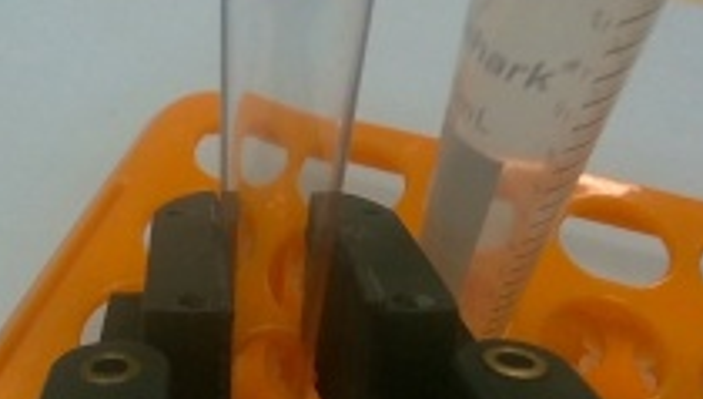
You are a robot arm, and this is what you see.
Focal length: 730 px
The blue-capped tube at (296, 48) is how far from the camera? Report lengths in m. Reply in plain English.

The blue-capped tube at (296, 48) has a depth from the camera of 0.067 m.

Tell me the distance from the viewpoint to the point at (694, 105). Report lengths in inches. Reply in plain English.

From the lens, the point at (694, 105) is about 9.6 in away.

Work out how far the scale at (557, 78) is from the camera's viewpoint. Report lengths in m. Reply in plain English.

The distance from the camera to the scale at (557, 78) is 0.073 m.

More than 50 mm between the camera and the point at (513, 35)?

Yes.

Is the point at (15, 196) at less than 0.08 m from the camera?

No.

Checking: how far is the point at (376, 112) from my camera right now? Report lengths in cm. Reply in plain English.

The depth of the point at (376, 112) is 22.8 cm.

